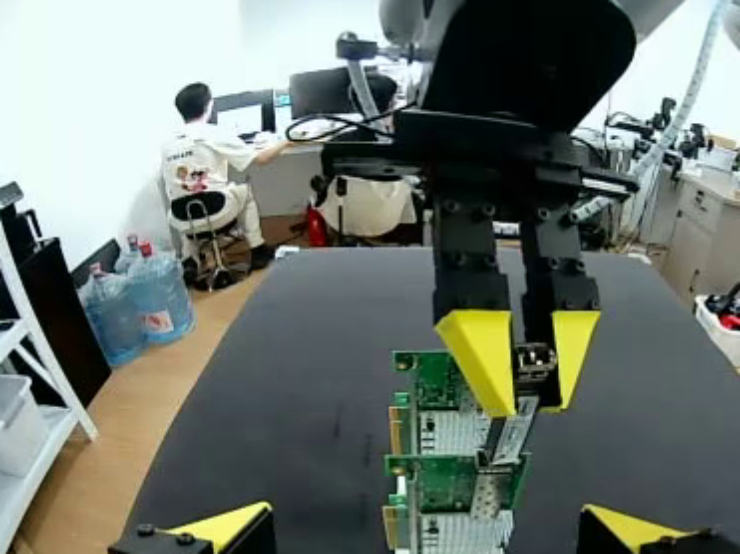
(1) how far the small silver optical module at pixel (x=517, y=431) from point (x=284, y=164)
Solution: approx. 305 cm
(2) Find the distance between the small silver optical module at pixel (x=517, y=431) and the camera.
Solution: approx. 15 cm
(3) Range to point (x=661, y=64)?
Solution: approx. 224 cm
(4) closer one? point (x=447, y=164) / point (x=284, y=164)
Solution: point (x=447, y=164)
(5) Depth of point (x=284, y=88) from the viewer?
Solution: approx. 286 cm
